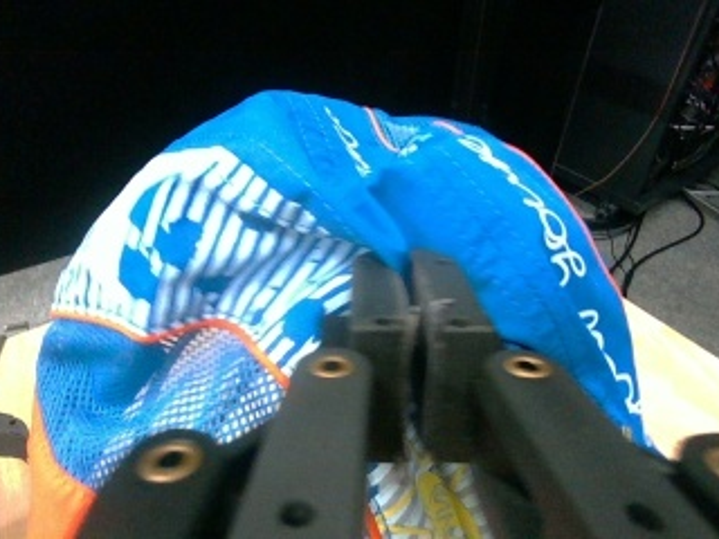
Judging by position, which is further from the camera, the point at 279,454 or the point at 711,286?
the point at 711,286

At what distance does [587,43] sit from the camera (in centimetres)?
123.1

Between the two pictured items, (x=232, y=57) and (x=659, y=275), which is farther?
(x=659, y=275)

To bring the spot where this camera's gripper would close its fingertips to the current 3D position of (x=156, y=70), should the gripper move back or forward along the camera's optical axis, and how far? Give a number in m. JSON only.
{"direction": "forward", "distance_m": 0.931}

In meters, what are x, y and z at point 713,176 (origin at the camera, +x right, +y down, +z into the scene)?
(1.281, -0.338, 1.775)

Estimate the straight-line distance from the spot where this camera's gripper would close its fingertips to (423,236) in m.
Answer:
0.034

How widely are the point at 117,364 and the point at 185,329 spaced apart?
1.9 cm

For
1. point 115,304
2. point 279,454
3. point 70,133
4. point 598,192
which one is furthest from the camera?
point 598,192

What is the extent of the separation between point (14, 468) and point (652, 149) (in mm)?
1486

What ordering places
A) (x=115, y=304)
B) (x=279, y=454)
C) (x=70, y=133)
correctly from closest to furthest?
(x=279, y=454), (x=115, y=304), (x=70, y=133)

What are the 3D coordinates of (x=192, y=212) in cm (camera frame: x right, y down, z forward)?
(-4.3, -1.5, 12.5)

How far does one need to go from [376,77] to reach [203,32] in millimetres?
472

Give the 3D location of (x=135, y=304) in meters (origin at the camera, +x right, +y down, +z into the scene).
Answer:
(-0.057, 0.009, 0.124)

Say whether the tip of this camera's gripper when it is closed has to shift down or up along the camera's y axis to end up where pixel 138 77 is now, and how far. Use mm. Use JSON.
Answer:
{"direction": "up", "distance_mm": 419}

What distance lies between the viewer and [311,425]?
0.213 feet

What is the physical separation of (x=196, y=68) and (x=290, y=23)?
24.0 centimetres

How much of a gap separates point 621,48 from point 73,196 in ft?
4.460

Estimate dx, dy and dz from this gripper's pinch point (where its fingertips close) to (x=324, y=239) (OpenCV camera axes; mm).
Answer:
(-16, -15, 19)

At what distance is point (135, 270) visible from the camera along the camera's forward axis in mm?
125

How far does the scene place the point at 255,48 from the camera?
1117 millimetres

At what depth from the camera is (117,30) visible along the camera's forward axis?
963 millimetres

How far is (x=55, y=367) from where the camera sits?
0.118m

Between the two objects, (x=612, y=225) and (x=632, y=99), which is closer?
(x=632, y=99)

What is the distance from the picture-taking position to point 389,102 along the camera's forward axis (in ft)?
4.574

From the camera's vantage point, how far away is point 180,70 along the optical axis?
106.9 centimetres

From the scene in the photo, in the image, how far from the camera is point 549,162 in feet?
4.925

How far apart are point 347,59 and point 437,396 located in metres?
1.289
